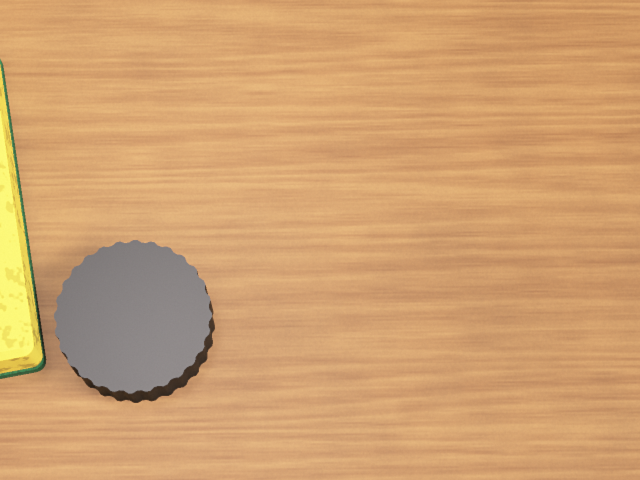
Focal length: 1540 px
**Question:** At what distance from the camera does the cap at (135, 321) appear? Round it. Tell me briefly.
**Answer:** 46 centimetres from the camera.

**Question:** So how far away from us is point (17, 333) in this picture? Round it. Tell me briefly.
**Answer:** That's 44 centimetres.

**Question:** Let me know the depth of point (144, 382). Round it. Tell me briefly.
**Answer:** It's 45 centimetres away.

